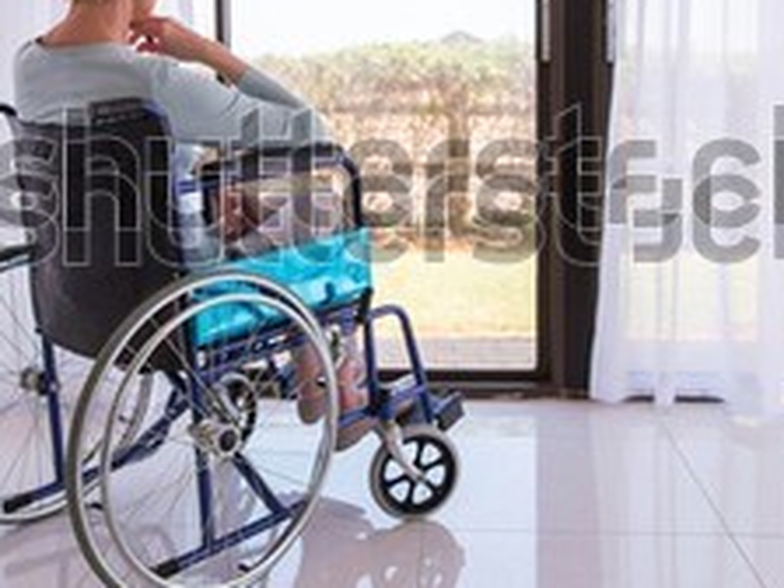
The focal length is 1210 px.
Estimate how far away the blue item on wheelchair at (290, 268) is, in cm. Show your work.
Edge pixels: (196, 318), (371, 264)
Actual span ≈ 35.6 cm
Apparent span = √((371 - 196)² + (318 - 264)²) = 183 px
Depth = focal length × actual span / apparent span = 1210 × 35.6 / 183 = 235.4 cm
